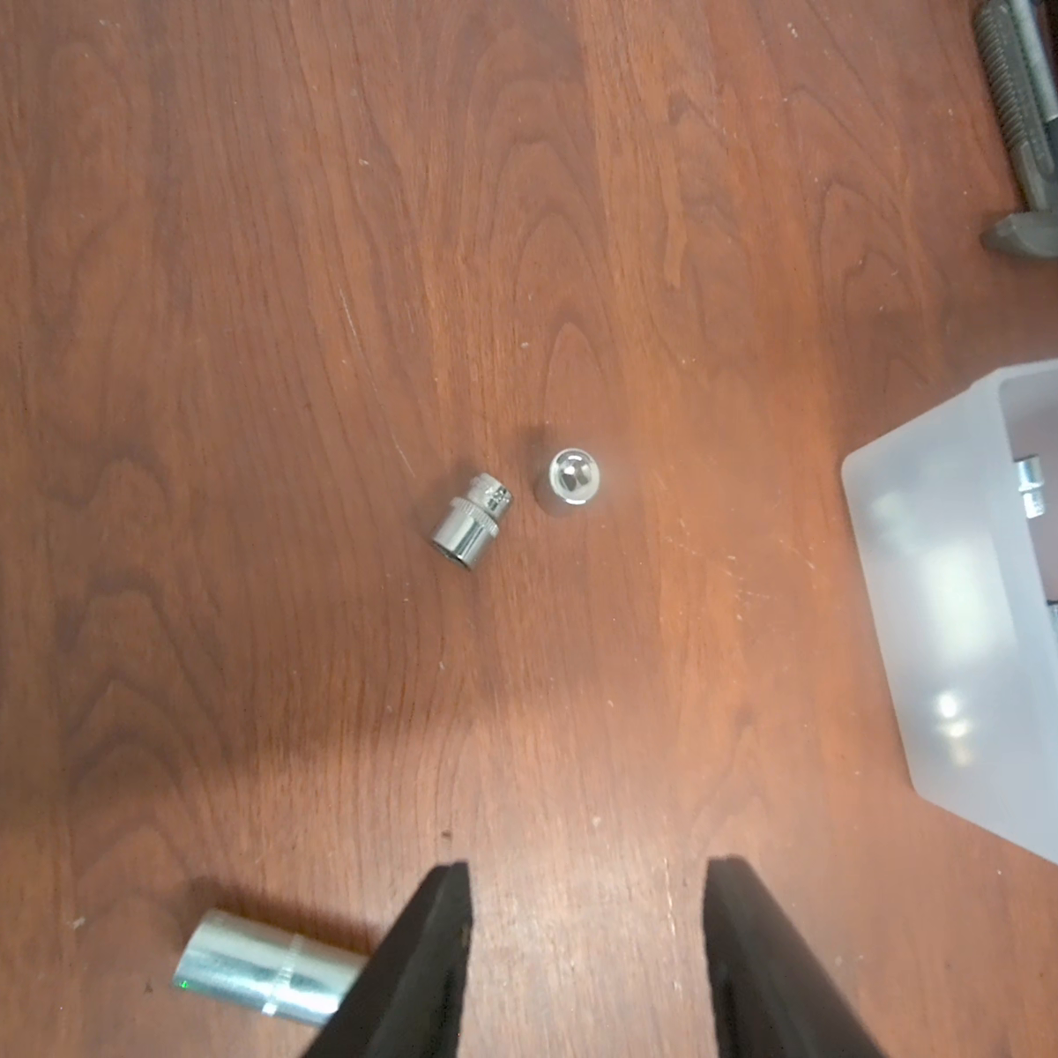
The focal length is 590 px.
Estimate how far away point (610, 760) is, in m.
0.197
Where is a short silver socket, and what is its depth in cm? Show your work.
Location: (467, 531)
Opposite edges: (448, 556), (498, 481)
Size in the image = sqrt((498 - 448)^2 + (556 - 481)^2) = 90 px
Actual size: about 2.6 cm
Distance = focal length * actual size / size in the image = 590 * 2.6 / 90 = 17.0 cm
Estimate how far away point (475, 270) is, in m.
0.201
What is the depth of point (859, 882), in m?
0.222
